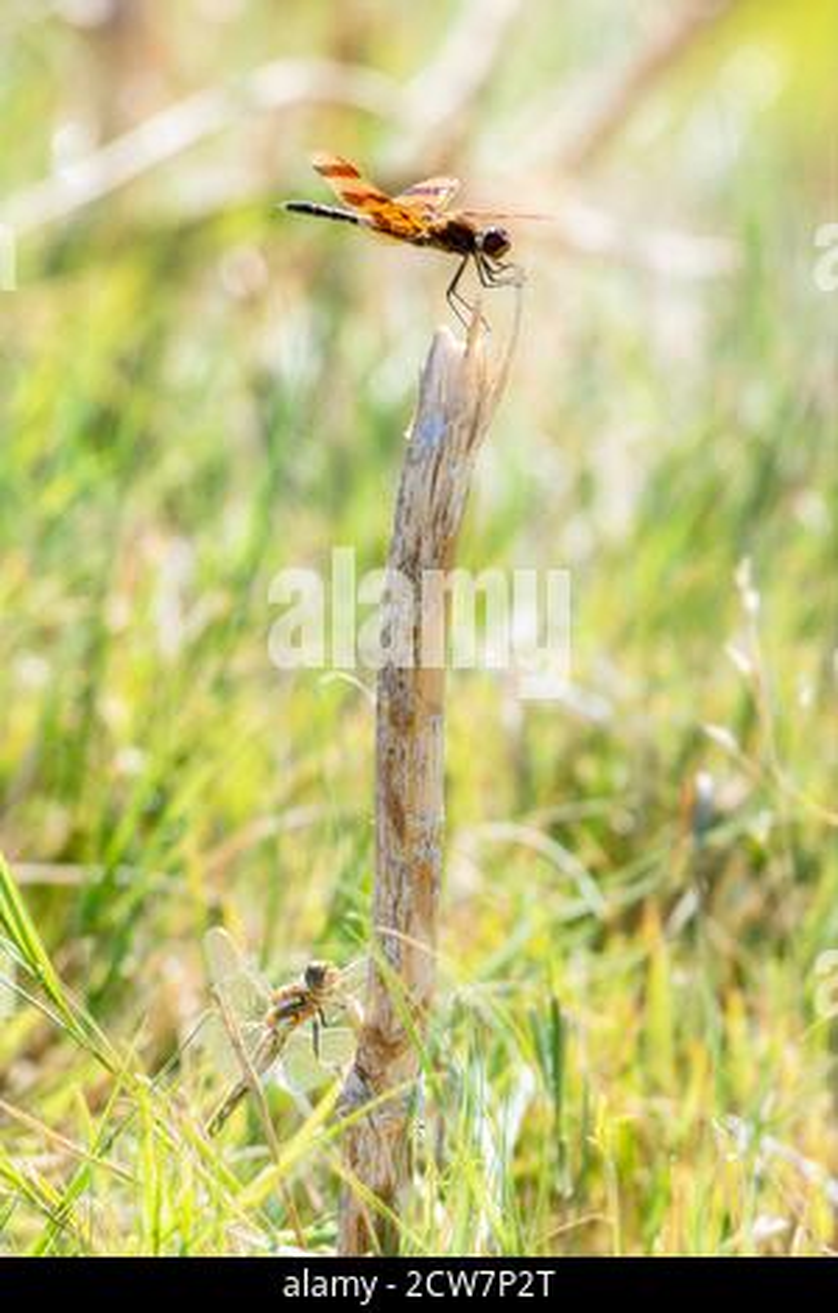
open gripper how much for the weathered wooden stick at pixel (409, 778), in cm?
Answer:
Approx. 0.9 centimetres.
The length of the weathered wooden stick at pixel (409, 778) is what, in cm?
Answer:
Approx. 14.6 centimetres.
